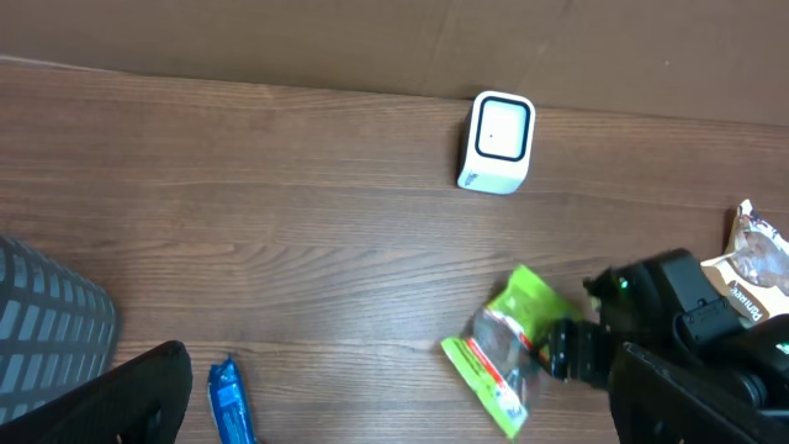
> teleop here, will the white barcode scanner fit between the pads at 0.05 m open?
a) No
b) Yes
a
